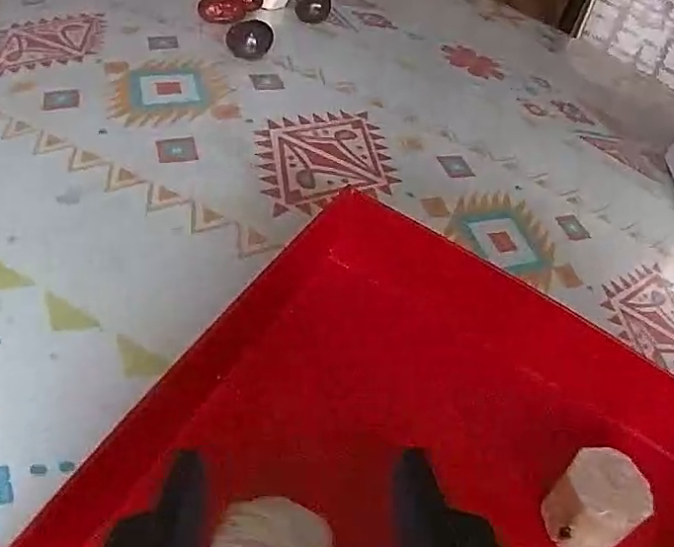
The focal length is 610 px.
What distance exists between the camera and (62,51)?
30.5 centimetres

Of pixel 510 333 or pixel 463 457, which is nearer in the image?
pixel 463 457

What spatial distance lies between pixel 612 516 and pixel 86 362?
16.7cm

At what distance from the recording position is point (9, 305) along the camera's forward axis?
18.3cm

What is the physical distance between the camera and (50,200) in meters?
0.222

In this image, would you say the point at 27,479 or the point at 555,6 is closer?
the point at 27,479

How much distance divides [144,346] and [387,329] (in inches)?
3.34

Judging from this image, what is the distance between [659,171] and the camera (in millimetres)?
411

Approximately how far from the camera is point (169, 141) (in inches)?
10.52

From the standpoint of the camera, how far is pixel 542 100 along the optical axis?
16.87 inches

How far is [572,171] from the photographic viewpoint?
14.12 inches

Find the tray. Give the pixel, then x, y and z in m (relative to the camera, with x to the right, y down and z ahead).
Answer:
(356, 274), at (0.007, 0.001, 0.229)

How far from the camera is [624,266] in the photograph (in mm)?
300

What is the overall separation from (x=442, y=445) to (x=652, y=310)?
0.162 metres

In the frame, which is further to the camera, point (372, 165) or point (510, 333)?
point (372, 165)

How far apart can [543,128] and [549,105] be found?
49 mm

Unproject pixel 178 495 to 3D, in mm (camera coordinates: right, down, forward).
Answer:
(-25, 35, 90)

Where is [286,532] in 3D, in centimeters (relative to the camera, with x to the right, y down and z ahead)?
(-1.2, 6.2, 13.6)
